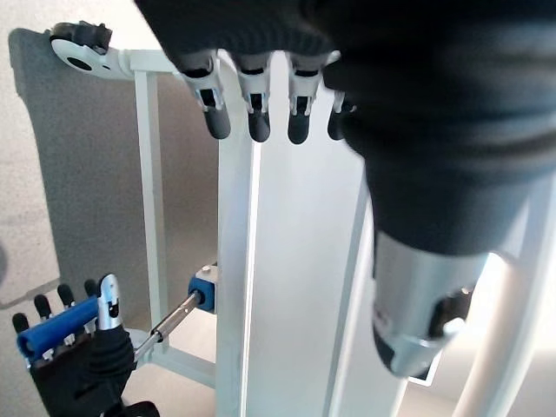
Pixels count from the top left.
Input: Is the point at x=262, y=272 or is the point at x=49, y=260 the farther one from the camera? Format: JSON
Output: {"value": "point at x=49, y=260"}
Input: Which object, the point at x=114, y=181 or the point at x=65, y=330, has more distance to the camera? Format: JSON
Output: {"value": "point at x=114, y=181"}
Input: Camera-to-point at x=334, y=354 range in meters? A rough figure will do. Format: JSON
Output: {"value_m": 0.30}
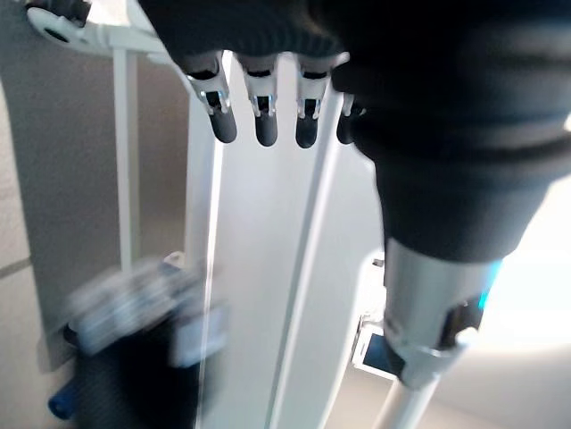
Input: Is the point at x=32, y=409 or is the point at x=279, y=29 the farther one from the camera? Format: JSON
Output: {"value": "point at x=32, y=409"}
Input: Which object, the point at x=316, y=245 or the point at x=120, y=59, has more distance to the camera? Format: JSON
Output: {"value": "point at x=120, y=59"}
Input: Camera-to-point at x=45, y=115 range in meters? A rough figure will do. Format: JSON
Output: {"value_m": 0.53}
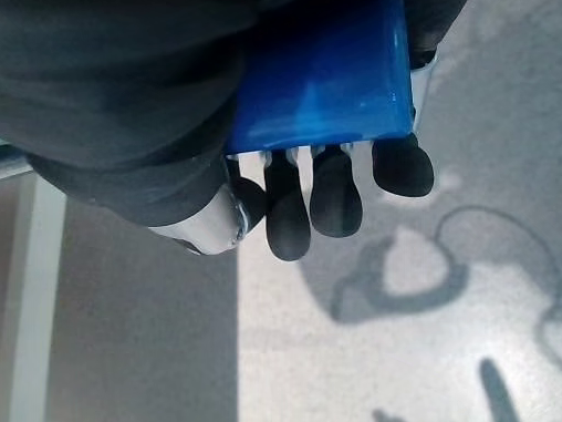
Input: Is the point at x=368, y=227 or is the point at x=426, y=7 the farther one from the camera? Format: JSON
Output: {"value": "point at x=368, y=227"}
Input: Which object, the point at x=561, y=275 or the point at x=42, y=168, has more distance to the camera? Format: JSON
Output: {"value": "point at x=561, y=275"}
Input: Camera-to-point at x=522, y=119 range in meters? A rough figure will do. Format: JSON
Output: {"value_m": 0.29}
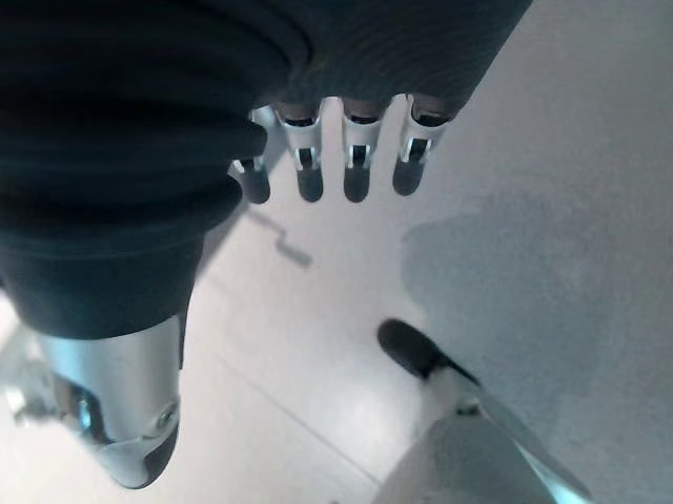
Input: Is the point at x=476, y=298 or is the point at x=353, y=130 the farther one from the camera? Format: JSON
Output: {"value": "point at x=476, y=298"}
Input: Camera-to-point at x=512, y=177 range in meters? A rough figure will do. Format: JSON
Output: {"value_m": 0.55}
